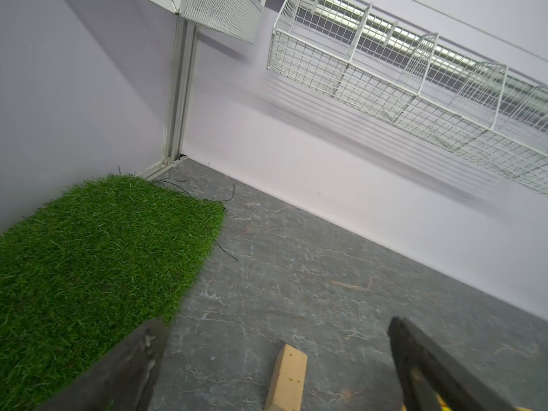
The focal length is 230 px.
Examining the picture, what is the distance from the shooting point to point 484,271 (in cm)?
60.7

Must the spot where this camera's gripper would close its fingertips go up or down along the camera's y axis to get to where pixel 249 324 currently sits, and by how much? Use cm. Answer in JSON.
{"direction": "down", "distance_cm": 10.1}

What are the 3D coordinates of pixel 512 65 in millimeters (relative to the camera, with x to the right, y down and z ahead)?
(441, -243, 430)

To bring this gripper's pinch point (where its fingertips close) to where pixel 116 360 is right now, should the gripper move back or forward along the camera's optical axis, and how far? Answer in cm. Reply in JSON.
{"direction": "back", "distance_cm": 2.5}

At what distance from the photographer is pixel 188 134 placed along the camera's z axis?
0.597 meters

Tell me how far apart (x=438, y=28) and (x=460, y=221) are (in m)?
0.401

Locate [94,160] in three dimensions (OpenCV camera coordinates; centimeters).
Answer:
(-31.4, -7.4, 39.8)

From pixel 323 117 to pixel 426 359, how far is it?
0.514m

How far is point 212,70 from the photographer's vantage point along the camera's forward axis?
1.714ft

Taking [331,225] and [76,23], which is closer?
[76,23]

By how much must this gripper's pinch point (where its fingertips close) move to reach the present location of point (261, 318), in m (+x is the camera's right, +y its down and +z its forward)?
(-0.016, 0.099, 0.231)

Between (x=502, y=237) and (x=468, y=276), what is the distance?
0.121 metres

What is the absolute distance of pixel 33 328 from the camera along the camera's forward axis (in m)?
0.209

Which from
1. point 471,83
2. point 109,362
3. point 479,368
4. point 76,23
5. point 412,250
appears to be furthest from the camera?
point 412,250

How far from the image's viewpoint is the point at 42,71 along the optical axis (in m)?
0.278

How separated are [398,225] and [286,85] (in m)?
0.423

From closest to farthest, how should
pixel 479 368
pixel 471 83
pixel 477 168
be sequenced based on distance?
pixel 479 368 < pixel 471 83 < pixel 477 168

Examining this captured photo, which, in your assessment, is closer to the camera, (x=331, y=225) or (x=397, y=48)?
(x=397, y=48)

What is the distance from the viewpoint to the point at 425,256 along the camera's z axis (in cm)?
61.3

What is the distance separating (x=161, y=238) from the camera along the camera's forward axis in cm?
33.5

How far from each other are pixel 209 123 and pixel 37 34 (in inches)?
13.20

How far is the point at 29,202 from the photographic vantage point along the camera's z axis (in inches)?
12.54

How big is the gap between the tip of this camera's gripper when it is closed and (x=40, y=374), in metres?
0.228

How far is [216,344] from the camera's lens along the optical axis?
0.279 meters

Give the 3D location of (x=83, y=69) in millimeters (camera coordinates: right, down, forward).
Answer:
(-273, -183, 324)

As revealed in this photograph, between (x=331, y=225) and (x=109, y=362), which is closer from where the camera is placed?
(x=109, y=362)

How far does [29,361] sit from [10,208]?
21.2cm
